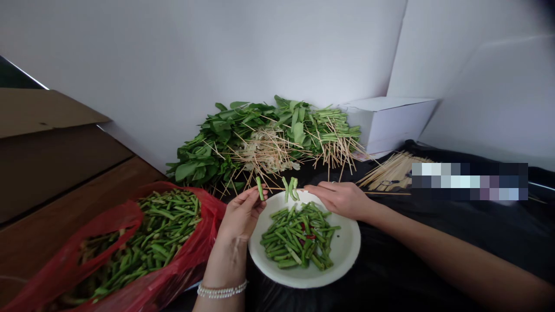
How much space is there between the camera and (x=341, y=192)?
0.231m

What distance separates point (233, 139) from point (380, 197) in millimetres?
525

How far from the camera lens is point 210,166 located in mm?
487

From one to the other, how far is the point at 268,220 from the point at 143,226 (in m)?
0.300

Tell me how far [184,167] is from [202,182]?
9.2 centimetres

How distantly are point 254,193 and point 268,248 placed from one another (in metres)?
0.147

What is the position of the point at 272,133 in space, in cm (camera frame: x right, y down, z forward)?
(-4.1, -13.0, 54.5)

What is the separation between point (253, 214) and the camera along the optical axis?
28.3 cm

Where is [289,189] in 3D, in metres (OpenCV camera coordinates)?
(0.014, 0.087, 0.284)

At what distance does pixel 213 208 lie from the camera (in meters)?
0.310

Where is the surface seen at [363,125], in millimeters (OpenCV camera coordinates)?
(290, -152, 482)

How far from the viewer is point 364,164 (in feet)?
1.518

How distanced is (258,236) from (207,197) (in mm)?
172

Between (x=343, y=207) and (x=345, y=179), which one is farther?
(x=345, y=179)

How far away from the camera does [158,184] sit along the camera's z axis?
400 mm

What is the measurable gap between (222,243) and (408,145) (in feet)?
2.148

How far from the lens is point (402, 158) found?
46.0 centimetres

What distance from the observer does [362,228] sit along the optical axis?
0.914ft

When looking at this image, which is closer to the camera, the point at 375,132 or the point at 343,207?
the point at 343,207

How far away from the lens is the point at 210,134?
526mm
